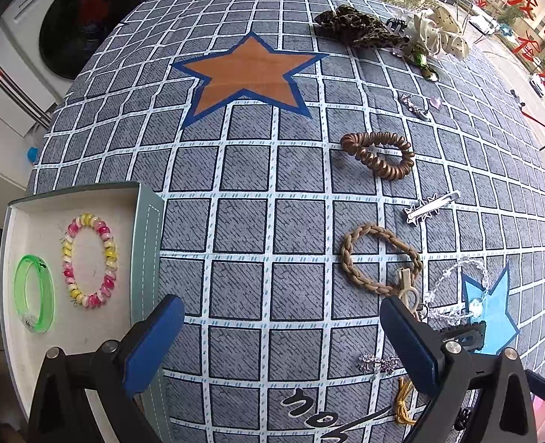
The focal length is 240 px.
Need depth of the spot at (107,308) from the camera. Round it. It's 13 centimeters away.
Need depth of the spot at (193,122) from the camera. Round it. It's 18 centimeters away.
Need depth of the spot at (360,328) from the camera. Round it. It's 14 centimeters away.
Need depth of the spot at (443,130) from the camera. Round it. It's 18 centimeters away.
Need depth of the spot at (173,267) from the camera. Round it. It's 15 centimeters away.
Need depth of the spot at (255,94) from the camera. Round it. It's 19 centimeters away.
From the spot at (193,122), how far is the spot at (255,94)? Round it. That's roughly 6 centimeters.
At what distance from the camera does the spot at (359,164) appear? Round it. Roughly 17 centimeters.
